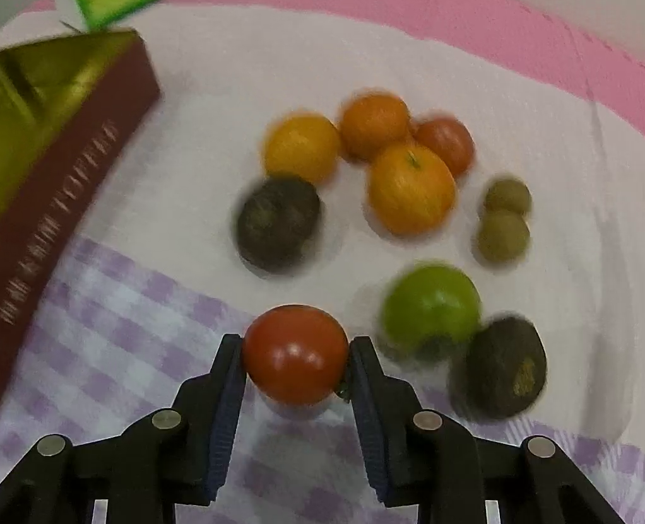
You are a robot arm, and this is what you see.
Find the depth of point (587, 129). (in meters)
Approximately 0.220m.
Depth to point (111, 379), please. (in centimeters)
Estimated at 14.1cm.
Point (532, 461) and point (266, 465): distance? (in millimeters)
They're about 98mm apart.
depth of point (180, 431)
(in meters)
Somewhere near 0.073m.
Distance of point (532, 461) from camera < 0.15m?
Yep.
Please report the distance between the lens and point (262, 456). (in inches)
It's 5.2in away.
